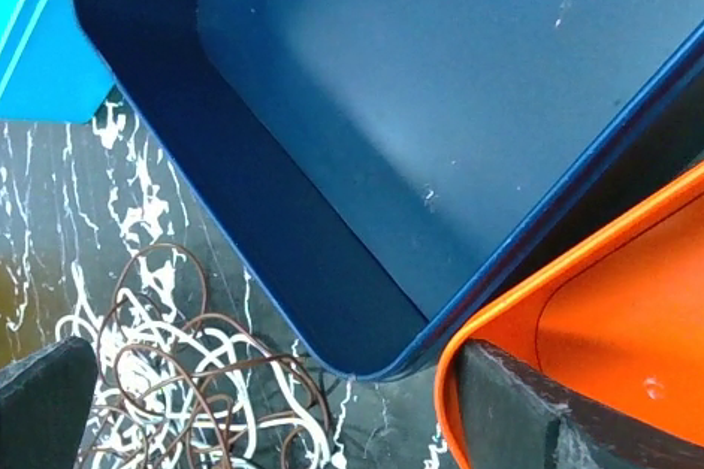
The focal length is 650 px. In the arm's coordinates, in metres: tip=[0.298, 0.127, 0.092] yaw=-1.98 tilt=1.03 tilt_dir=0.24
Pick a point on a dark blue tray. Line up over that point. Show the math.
Dark blue tray: at (423, 81)
Where the gripper would land: (367, 327)
Error right in the image ≈ -0.009 m, ignoring height (the point only appears right of the landing spot because of the viewpoint)
Error up in the image ≈ 0.070 m
Image right, in the arm's axes = (cos(yaw), sin(yaw)) = (cos(-1.98), sin(-1.98)) = (-0.398, -0.917)
Image up, in the arm's axes = (-sin(yaw), cos(yaw)) = (0.917, -0.398)
Move = error right * image right + error up * image up = -0.009 * (-0.398, -0.917) + 0.070 * (0.917, -0.398) = (0.068, -0.020) m
Goal = tip + move = (0.298, 0.127) + (0.068, -0.020) = (0.366, 0.107) m
Distance to move = sqrt(0.068^2 + (-0.020)^2) = 0.071 m
Lined up to begin with (within 0.02 m)? 0.071 >= 0.02, so no
